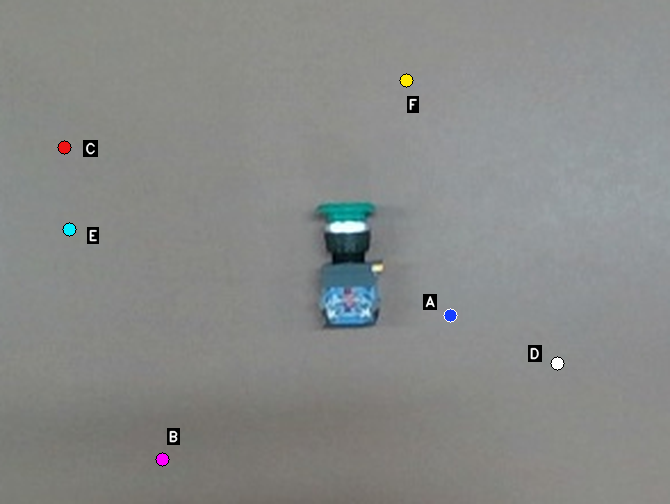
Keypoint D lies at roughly 57.3 cm from the camera.
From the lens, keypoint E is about 61.7 cm away.
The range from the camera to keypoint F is 58.8 cm.
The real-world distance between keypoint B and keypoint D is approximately 27.4 cm.
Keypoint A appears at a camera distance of 58.3 cm.
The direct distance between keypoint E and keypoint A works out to 25.7 cm.
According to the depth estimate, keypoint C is 61.7 cm from the camera.
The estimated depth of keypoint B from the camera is 60.7 cm.
